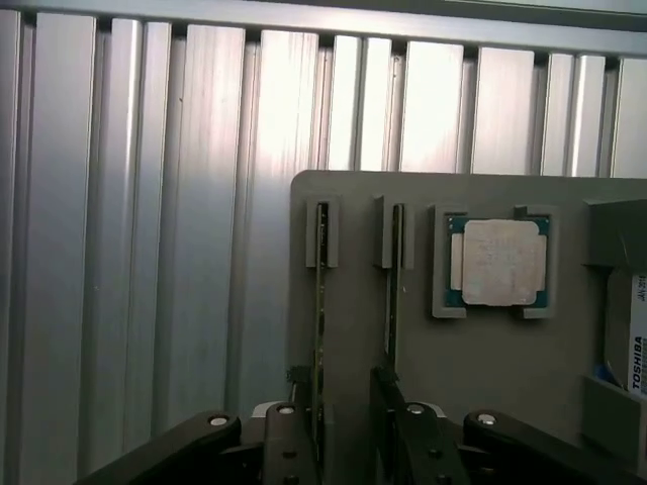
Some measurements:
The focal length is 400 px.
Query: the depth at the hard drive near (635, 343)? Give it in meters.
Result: approx. 0.188 meters
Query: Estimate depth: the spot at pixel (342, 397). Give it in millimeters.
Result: approx. 211 millimeters
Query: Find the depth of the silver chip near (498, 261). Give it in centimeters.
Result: approx. 19.9 centimeters
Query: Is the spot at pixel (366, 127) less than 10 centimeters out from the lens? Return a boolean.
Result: false
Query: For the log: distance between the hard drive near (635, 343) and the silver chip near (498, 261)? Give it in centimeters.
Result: approx. 7.3 centimeters
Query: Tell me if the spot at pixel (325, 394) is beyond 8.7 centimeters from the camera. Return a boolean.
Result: true
